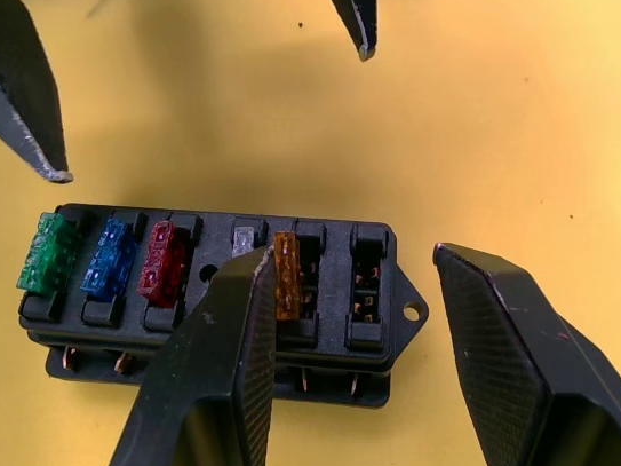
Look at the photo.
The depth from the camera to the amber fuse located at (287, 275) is 10.6 cm.
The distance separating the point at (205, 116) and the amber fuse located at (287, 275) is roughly 7.7 cm.
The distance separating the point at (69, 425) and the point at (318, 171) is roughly 10.5 cm.
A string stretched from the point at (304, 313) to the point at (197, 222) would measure 3.7 cm.
